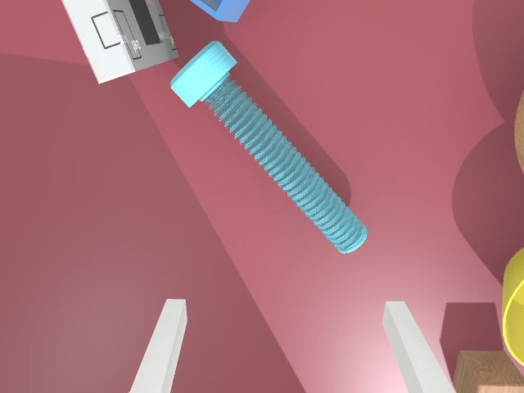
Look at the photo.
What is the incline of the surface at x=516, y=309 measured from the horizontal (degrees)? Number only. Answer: 62
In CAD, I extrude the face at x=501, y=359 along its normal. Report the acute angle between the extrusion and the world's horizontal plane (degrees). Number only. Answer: 0
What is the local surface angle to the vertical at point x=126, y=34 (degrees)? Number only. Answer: 0
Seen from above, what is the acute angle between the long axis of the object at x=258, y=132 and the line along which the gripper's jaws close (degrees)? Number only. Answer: 48
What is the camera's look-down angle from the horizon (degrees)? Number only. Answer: 68
